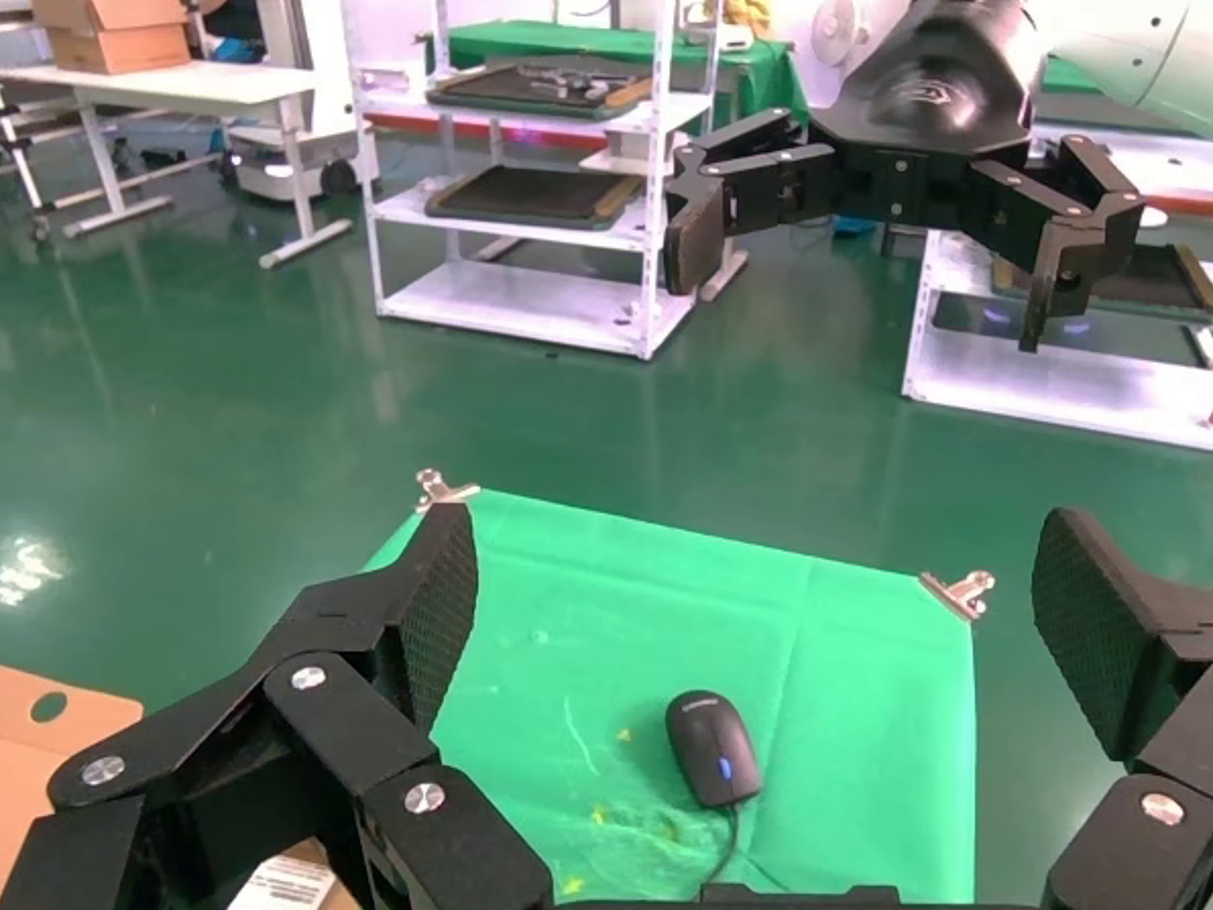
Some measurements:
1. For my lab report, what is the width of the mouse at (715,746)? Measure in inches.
2 in
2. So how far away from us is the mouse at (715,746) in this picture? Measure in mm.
665 mm
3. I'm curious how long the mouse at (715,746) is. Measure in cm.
9 cm
